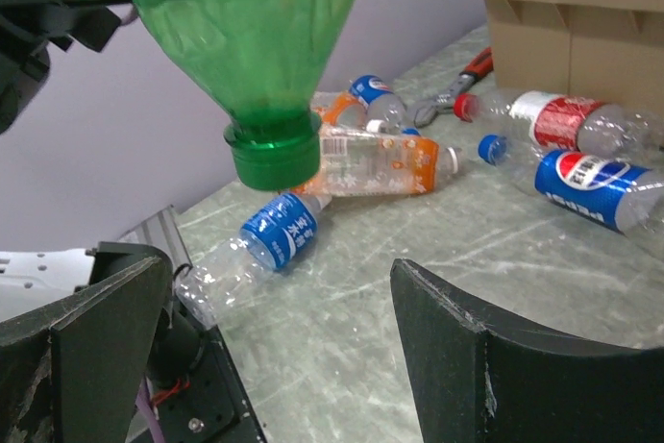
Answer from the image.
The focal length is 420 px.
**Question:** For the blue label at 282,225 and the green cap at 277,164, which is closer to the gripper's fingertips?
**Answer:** the green cap

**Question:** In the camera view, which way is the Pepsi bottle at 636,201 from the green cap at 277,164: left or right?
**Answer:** right

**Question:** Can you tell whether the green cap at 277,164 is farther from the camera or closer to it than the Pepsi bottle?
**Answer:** closer

